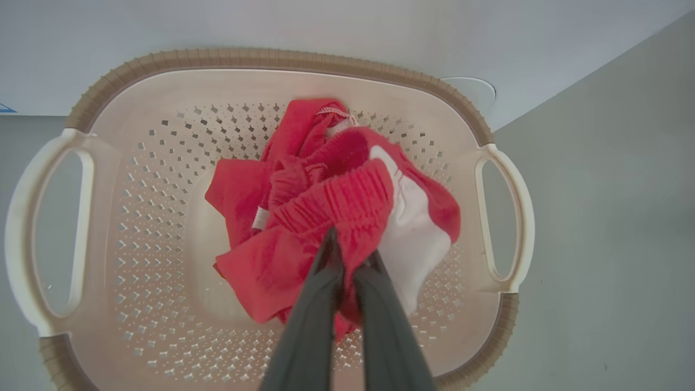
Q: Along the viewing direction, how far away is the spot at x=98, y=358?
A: That's 141 mm.
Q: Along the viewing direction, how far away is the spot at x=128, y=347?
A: That's 160 mm.
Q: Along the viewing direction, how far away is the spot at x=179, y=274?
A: That's 235 mm.
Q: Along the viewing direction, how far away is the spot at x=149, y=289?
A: That's 197 mm.
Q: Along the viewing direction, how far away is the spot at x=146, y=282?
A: That's 198 mm.
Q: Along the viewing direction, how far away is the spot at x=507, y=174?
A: That's 194 mm.
